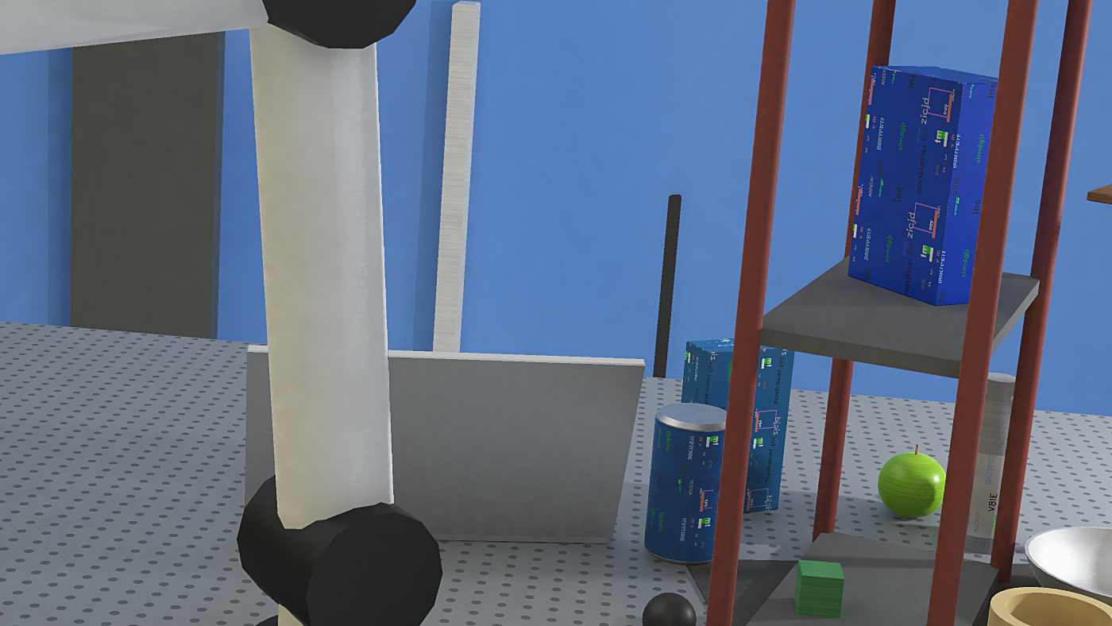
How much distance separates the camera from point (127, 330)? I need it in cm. 326 cm
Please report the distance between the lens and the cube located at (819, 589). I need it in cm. 134 cm
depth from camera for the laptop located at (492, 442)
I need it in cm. 141 cm
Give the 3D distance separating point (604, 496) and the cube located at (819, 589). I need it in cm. 21 cm
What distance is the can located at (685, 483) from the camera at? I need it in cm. 143 cm
